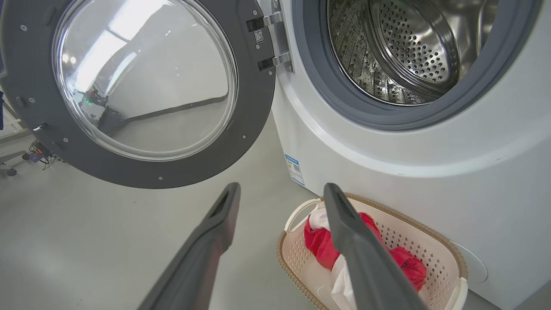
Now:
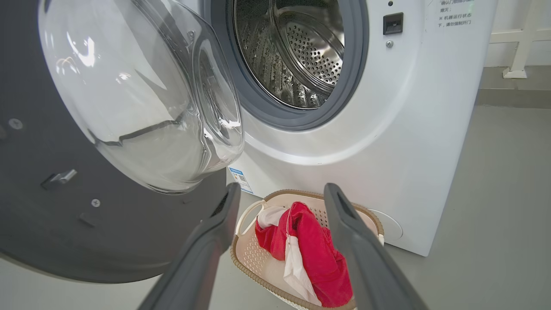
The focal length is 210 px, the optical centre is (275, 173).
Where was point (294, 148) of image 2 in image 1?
[369, 149]
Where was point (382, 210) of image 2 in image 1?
[469, 247]
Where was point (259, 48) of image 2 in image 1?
[344, 25]
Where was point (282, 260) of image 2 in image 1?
[328, 269]
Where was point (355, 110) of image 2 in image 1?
[475, 120]
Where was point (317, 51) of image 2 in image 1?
[414, 35]
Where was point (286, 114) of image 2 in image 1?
[367, 106]
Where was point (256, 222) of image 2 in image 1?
[307, 221]
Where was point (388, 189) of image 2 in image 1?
[488, 226]
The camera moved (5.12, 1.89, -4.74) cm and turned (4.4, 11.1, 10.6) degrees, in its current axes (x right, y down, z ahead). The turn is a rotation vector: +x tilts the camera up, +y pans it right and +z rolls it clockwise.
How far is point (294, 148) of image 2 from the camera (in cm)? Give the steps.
In image 1: (369, 149)
Lens distortion: small
With the camera's turn undone = (369, 149) rotated by (-4.4, -11.1, -10.6) degrees = (319, 154)
Parallax in x = 319 - 294 = 25 px
Pixels from centre = 319 - 275 = 44 px
Depth = (focal length × move right - pixels from centre × move ahead) / parallax = (210 × 5.12 - 44 × (-4.74)) / 25 = (1075.2 - (-208.56)) / 25 = 1283.76 / 25 = 51.4 cm
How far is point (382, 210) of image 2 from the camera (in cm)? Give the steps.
In image 1: (469, 247)
Lens distortion: too large to triangulate
Depth ≈ 44.3 cm
